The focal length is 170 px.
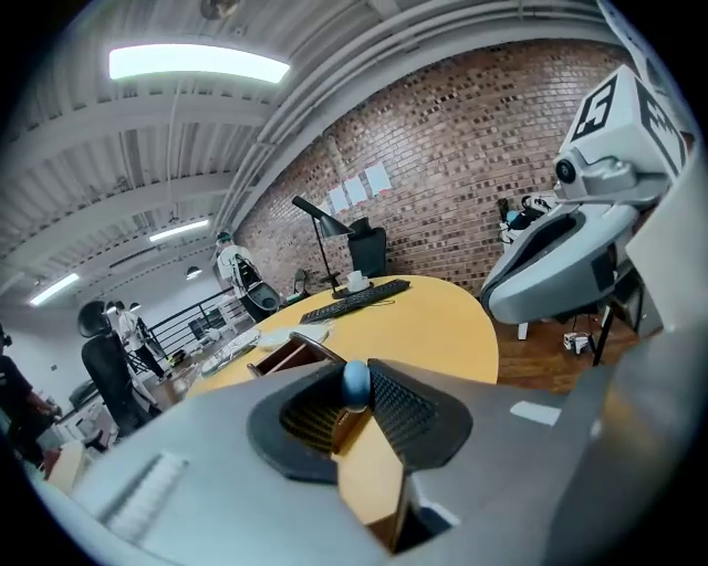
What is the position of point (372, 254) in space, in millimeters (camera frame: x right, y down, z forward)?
(171, -242, 1556)

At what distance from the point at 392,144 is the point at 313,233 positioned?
1.59m

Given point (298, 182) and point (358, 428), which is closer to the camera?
point (358, 428)

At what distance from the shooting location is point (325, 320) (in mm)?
600

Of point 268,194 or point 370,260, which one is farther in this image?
point 268,194

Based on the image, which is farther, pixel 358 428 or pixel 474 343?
pixel 474 343

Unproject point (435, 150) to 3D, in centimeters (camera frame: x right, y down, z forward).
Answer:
(74.4, -119.0, 121.4)

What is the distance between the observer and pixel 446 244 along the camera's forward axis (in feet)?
4.99

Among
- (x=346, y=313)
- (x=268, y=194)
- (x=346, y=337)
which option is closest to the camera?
(x=346, y=337)

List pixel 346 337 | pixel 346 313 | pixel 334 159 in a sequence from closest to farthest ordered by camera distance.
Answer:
pixel 346 337
pixel 346 313
pixel 334 159

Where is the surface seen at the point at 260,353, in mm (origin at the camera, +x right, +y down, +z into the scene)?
(-329, 257, 515)

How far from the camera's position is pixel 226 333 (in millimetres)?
3437

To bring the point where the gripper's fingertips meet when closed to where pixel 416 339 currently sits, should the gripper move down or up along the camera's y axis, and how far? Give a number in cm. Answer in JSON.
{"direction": "down", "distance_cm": 8.1}

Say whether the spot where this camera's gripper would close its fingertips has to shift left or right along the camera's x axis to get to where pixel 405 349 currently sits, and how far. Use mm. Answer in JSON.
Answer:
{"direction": "right", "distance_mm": 101}

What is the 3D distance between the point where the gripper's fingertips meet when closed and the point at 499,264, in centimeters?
11.8

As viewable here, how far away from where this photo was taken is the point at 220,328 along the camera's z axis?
3362mm

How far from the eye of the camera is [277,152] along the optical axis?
2.18m

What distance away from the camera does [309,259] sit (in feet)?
8.88

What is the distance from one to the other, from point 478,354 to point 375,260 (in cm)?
132.5

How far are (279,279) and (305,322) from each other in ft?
10.86

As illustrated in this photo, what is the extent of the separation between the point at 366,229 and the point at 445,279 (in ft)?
3.23

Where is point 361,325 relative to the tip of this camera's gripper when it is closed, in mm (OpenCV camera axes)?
(13, 84, 386)

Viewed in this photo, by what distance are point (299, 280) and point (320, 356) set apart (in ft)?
9.06

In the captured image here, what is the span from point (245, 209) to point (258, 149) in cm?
187.6

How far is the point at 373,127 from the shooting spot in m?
1.39

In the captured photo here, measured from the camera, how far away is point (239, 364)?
47.6 centimetres

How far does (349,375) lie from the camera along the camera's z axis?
3.96 inches
